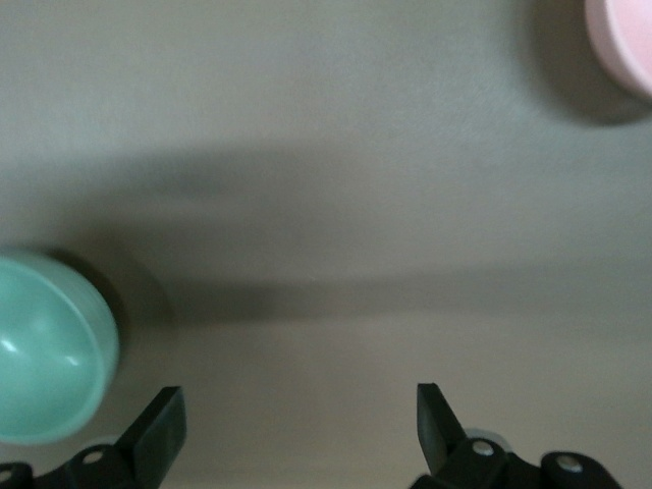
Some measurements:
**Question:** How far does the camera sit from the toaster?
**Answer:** I can't answer that: there isn't a toaster in the photo.

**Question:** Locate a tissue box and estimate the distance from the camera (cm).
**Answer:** This image doesn't seem to have a tissue box in it.

